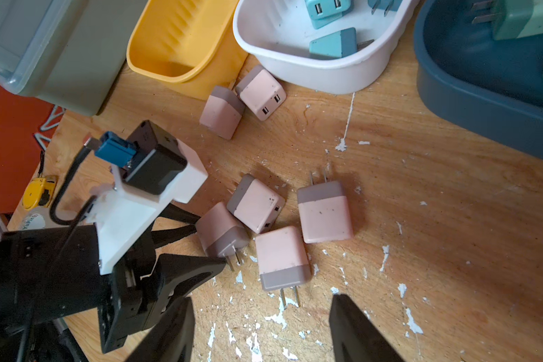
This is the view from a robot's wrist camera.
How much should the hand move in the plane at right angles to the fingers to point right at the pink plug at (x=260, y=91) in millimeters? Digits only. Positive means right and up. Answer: [-3, +49]
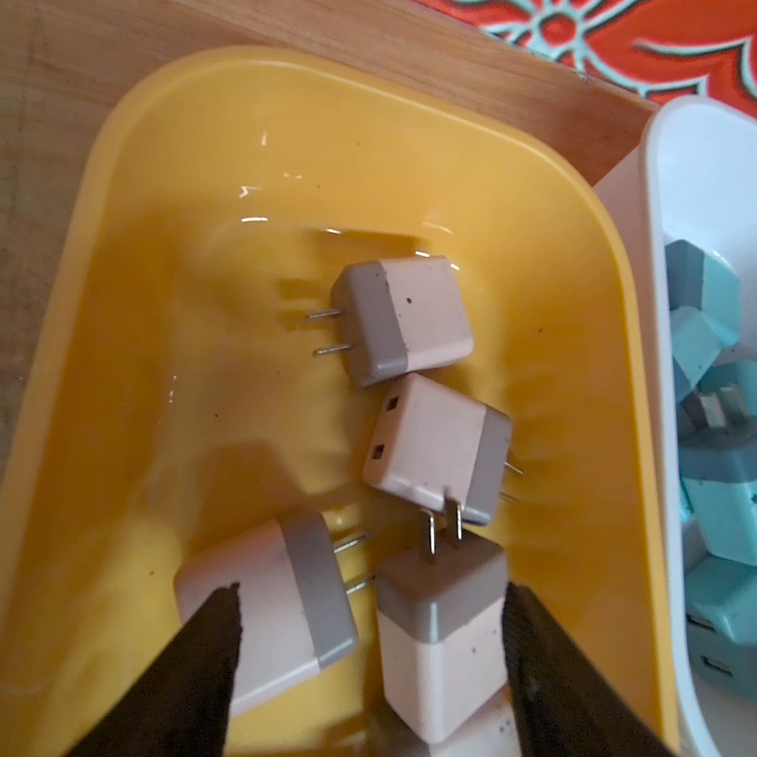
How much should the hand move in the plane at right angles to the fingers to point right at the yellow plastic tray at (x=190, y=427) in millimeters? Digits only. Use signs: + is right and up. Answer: [-62, +3]
